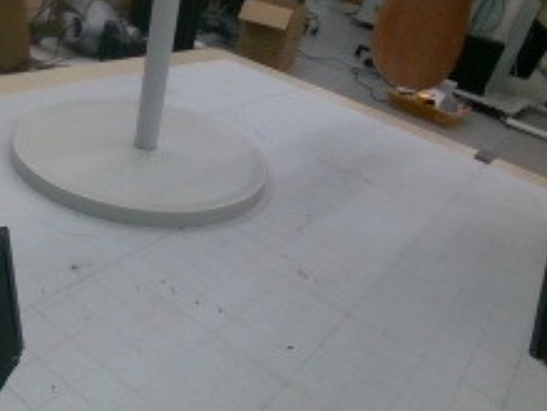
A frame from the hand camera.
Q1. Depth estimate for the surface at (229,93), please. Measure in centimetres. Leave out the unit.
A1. 65.9

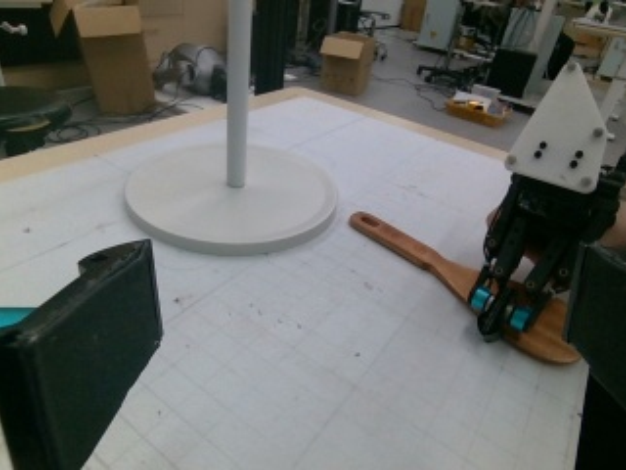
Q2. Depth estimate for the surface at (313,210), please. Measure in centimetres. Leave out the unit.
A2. 41.0

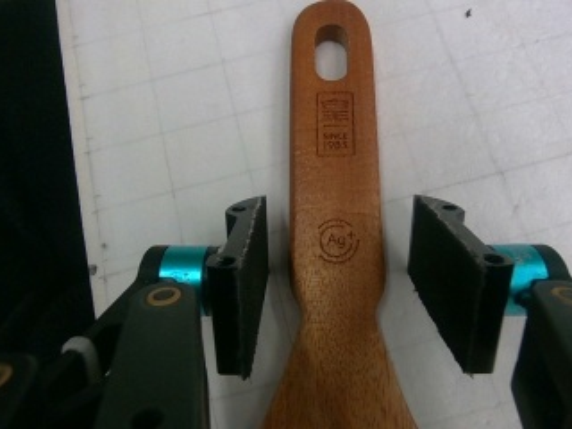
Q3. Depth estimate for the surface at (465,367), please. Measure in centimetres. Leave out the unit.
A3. 6.8

